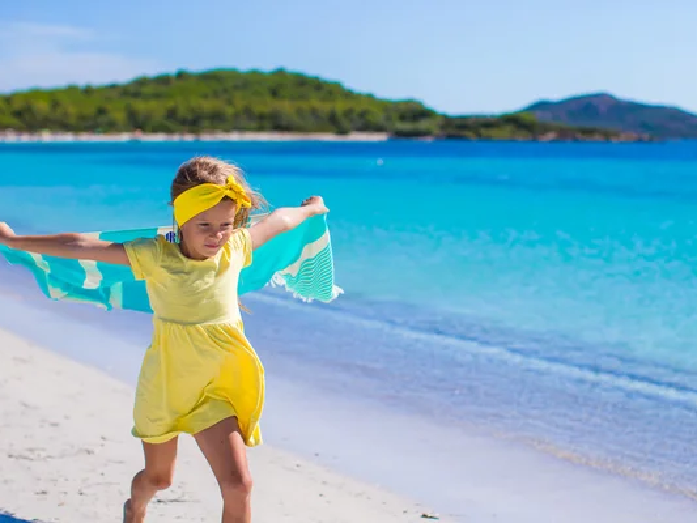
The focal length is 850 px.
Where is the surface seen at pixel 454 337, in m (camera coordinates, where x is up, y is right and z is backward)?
(-0.75, 1.04, -8.42)

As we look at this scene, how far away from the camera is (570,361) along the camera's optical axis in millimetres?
7709

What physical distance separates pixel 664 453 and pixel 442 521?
6.40ft

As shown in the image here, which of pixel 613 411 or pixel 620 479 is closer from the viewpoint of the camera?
pixel 620 479

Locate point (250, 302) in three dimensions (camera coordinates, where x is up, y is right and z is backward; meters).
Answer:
(-0.47, -1.13, -9.80)

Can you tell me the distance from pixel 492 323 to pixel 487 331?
1.43 feet

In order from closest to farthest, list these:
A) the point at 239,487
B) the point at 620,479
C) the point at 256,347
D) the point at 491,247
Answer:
the point at 239,487
the point at 620,479
the point at 256,347
the point at 491,247

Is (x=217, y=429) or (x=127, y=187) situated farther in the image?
(x=127, y=187)

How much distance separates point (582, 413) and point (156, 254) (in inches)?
159

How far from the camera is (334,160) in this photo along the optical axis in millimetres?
79739

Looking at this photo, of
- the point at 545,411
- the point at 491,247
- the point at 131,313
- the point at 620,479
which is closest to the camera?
the point at 620,479

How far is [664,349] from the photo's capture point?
8269mm

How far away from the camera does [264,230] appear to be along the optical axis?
3.40 m

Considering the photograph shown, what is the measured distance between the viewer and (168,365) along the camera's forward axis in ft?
9.63

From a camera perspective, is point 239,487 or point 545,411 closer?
point 239,487

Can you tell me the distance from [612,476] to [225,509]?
2851 millimetres

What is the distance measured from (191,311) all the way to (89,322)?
232 inches

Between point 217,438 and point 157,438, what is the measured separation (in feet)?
0.87

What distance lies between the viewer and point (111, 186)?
1385 inches

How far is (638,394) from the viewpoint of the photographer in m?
6.67

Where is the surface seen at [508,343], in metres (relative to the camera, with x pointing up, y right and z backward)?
(-0.79, 1.54, -8.29)

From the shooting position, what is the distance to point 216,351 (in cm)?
293

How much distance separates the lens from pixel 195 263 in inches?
116
